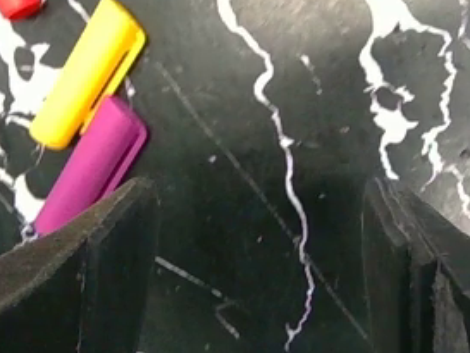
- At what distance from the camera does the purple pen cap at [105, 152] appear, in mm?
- 177mm.
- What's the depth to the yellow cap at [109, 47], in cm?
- 17.4cm.
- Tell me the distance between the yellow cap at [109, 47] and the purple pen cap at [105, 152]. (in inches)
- 1.1in.
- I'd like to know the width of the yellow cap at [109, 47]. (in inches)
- 0.6in.
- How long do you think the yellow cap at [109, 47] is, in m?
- 0.041m.
